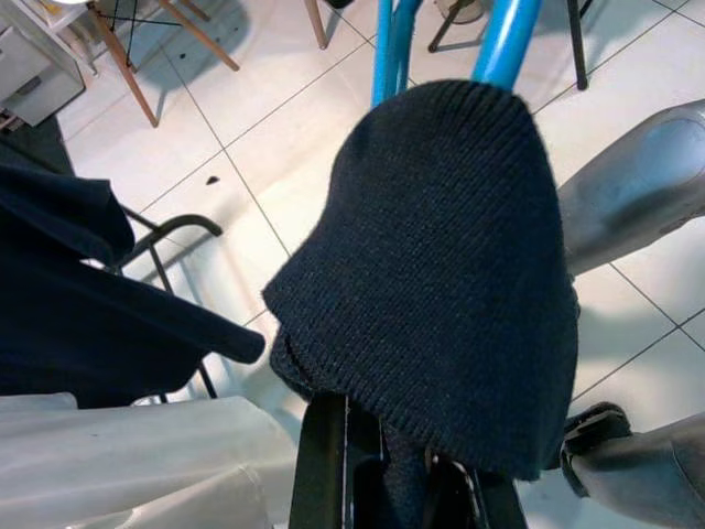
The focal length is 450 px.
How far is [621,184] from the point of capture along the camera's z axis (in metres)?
0.345

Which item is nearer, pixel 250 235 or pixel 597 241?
pixel 597 241

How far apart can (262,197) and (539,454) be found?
1206 millimetres

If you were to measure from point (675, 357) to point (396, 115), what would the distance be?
92.6 cm

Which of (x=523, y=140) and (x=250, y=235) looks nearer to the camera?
(x=523, y=140)

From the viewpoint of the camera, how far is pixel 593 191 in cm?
37.2

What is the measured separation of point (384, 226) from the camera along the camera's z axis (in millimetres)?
73

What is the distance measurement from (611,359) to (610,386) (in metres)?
0.049

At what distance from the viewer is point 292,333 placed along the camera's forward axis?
2.94 inches

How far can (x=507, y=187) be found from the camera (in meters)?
0.069

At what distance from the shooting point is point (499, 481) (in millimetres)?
65

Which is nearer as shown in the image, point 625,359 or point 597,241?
point 597,241

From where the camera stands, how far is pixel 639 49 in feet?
3.351

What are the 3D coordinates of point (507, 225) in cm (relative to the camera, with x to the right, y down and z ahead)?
(2.4, -0.6, 7.0)

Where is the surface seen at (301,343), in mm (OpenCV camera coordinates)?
(-9, 13, 73)

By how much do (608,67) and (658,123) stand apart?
0.882 meters

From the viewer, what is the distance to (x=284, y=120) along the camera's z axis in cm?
131.2

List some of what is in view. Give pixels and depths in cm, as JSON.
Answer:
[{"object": "cloth", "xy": [441, 277], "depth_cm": 6.8}]
